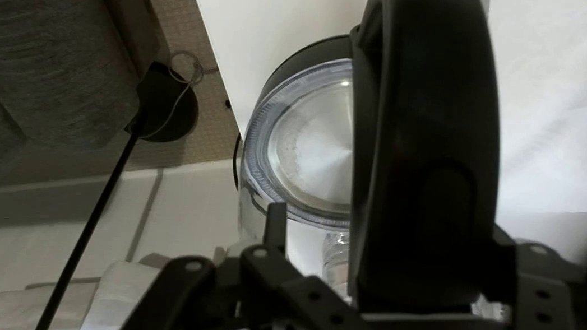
Find how much deeper the surface at (17,306) is than the surface at (4,107) in this image. [inches] Round it. I'd say 8 inches.
Tell me the distance from the camera to the surface at (42,185). [inches] Round it. The surface at (42,185) sits about 69 inches away.
What distance is the surface at (468,149) from the camera at? [inches] Round it. It's about 5 inches away.
